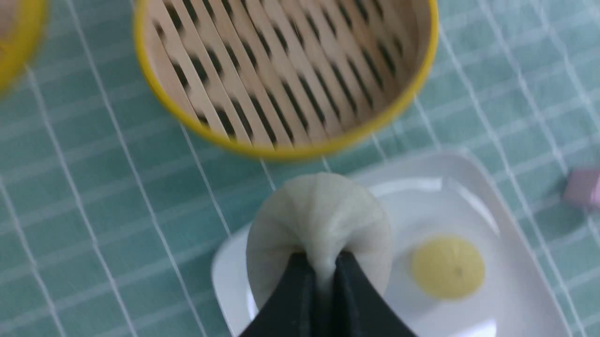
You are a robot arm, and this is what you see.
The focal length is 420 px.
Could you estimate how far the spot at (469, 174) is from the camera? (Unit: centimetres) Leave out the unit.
37
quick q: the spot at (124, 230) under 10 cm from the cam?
No
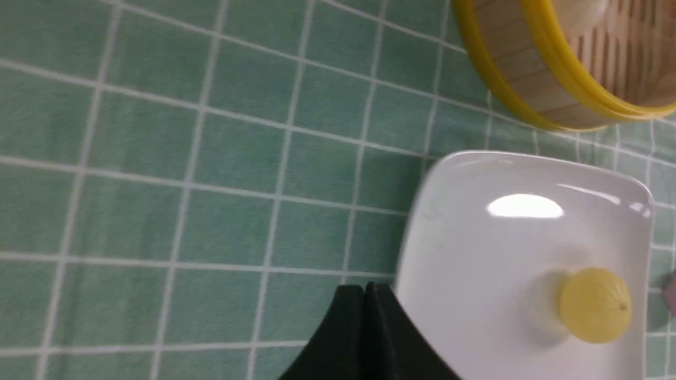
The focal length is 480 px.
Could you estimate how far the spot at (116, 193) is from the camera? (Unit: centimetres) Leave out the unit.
23
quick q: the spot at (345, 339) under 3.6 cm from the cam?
No
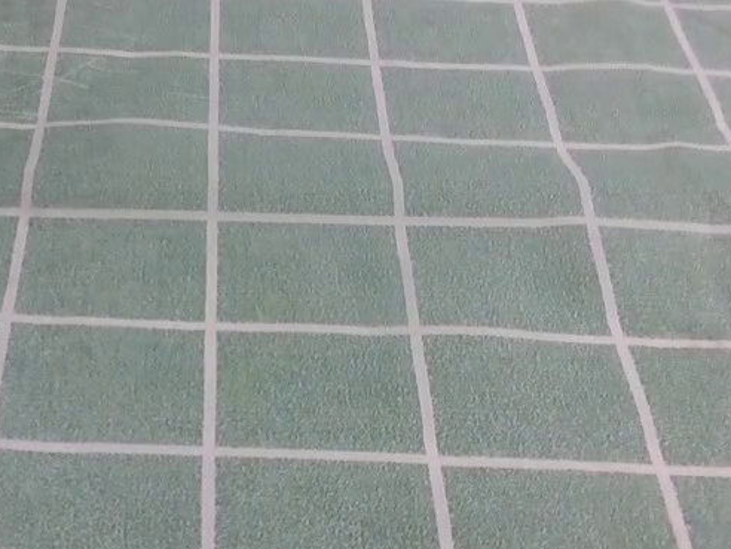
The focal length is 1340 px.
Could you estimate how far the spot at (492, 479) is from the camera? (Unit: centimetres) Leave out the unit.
29
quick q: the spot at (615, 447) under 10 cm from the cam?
No
